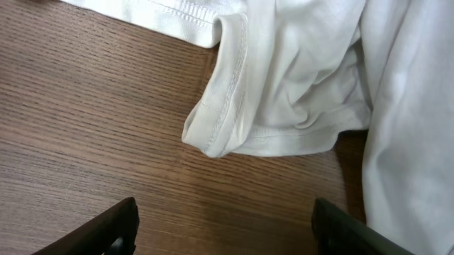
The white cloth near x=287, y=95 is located 0.082 m from the end effector's fingertips.
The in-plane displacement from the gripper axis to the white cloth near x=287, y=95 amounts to 0.038 m right and 0.027 m up.
